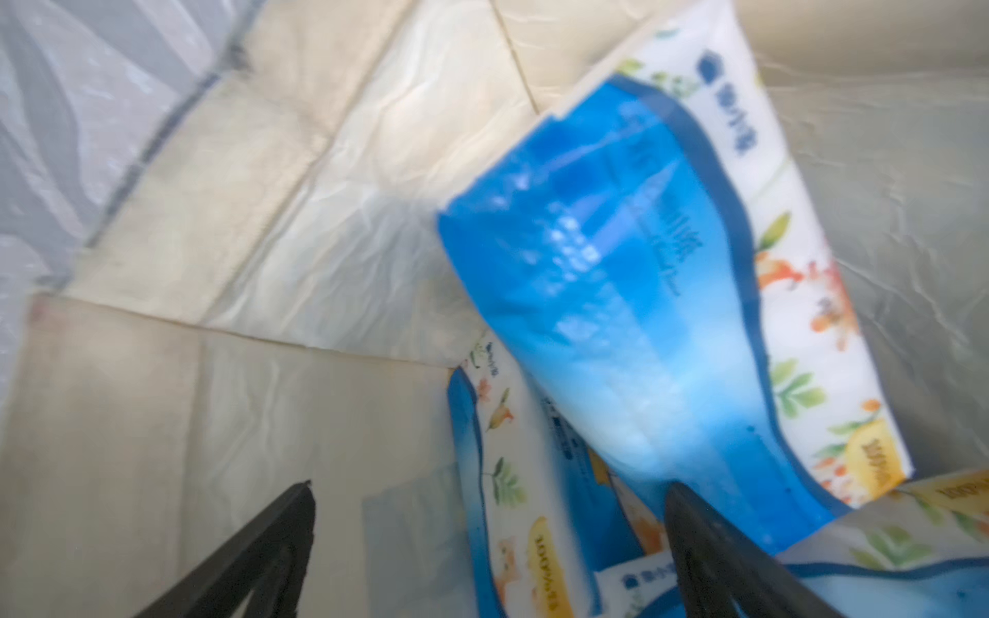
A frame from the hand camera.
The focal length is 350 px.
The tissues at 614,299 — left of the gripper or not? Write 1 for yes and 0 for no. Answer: 0
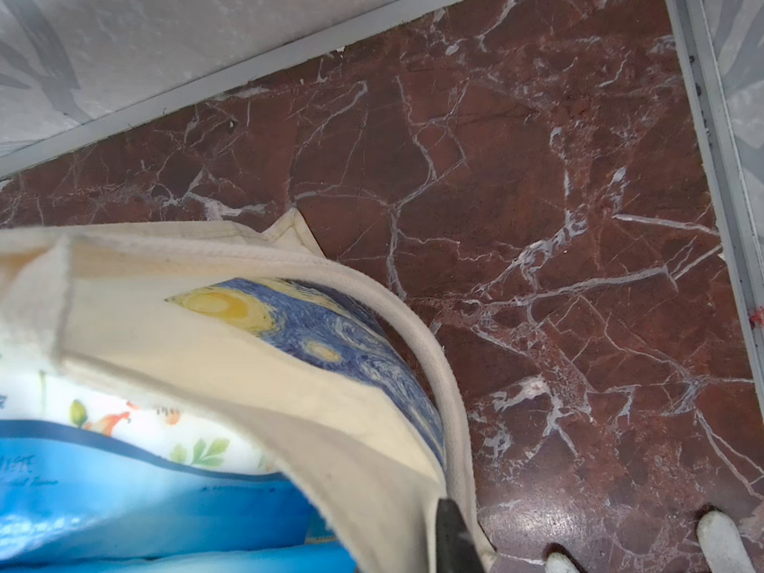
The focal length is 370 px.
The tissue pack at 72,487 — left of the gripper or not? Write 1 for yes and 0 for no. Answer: 1
